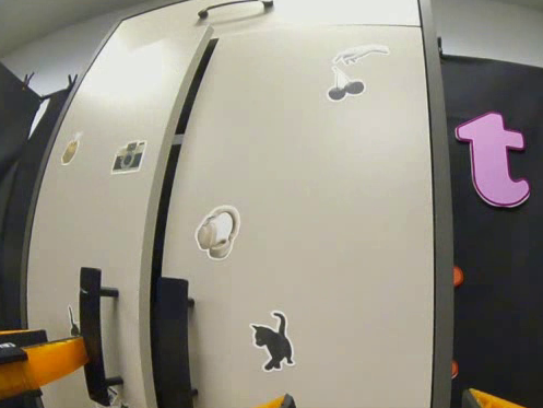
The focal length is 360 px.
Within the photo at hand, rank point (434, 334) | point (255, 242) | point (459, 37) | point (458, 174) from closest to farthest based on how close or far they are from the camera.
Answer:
point (434, 334)
point (255, 242)
point (458, 174)
point (459, 37)

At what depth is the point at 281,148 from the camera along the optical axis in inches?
13.25

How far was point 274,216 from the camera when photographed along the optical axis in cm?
31.5

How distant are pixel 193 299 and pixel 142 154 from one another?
19.0 centimetres

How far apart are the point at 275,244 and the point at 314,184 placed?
0.228ft

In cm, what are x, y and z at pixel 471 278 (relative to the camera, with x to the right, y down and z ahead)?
(42.4, 18.2, 65.1)

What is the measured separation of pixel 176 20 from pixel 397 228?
1.666 feet

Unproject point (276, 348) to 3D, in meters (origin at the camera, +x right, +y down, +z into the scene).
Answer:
(-0.001, 0.138, 0.279)

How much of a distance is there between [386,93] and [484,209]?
53.6cm

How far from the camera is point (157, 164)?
1.211 feet

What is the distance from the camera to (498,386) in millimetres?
533

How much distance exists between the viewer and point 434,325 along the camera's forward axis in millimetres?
252

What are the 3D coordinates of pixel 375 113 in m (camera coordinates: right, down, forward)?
(0.097, -0.102, 0.323)

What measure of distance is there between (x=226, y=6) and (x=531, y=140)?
788 millimetres

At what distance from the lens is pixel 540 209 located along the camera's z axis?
638 millimetres

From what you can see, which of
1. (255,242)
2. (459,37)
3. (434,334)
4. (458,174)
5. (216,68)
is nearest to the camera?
(434,334)

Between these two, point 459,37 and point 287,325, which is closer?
point 287,325

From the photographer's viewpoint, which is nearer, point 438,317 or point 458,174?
point 438,317

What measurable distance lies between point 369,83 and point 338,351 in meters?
0.29

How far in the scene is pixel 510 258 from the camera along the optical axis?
0.63 metres

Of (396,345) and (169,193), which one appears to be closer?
(396,345)

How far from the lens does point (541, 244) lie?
0.61 metres

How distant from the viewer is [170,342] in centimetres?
27.9
